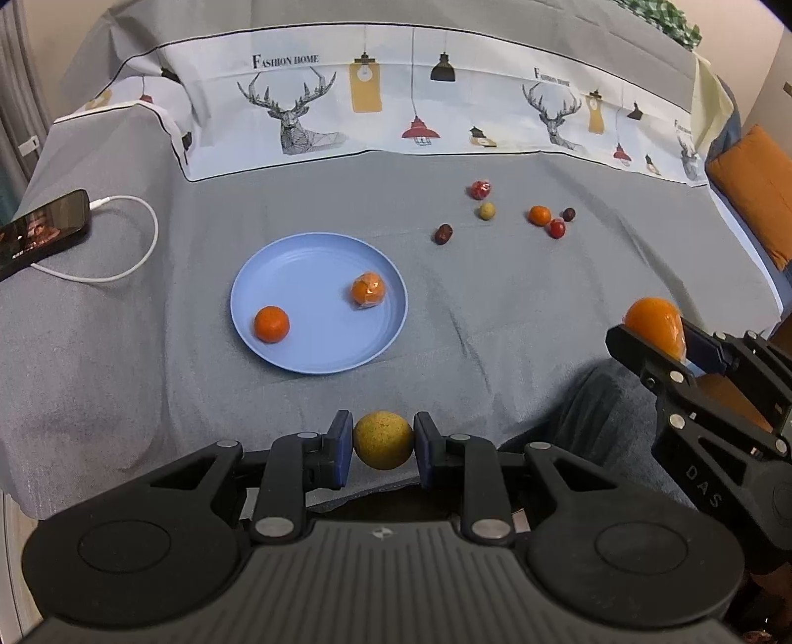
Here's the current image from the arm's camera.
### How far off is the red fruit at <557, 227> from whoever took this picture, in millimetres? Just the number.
551

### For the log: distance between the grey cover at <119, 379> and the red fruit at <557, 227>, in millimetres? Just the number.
632

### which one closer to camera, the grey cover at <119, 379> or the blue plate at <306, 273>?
grey cover

